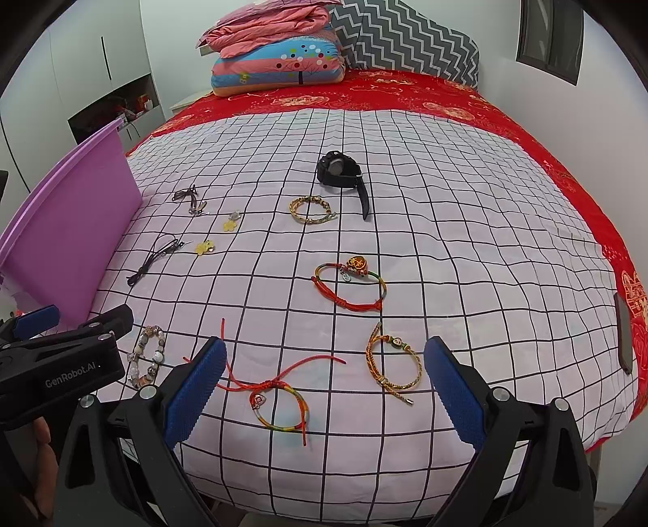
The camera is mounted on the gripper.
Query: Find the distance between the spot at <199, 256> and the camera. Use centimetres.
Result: Depth: 30.2 centimetres.
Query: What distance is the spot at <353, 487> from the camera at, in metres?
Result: It's about 0.151 metres away.
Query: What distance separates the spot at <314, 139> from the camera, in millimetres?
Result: 503 millimetres.
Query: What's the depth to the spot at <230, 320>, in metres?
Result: The camera is 0.241 metres from the spot at <230, 320>.
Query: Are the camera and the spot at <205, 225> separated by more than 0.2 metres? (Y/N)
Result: Y
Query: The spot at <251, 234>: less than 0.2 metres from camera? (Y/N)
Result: N
